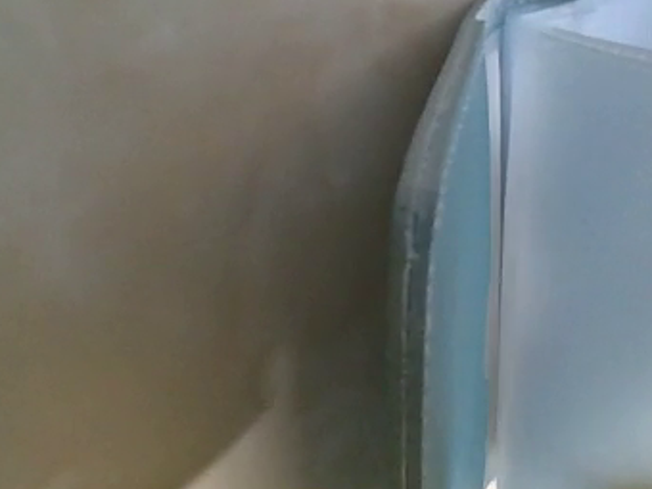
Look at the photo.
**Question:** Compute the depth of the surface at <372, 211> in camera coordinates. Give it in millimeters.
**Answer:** The camera is 112 mm from the surface at <372, 211>.

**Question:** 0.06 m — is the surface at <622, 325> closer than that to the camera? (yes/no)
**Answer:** No

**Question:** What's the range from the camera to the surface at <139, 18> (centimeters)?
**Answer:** 7.9 cm from the camera.

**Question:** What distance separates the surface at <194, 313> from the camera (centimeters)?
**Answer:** About 9.4 cm from the camera.

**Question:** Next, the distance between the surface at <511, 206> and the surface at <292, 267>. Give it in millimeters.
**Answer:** They're about 37 mm apart.

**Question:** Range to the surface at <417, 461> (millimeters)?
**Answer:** It's 92 mm away.

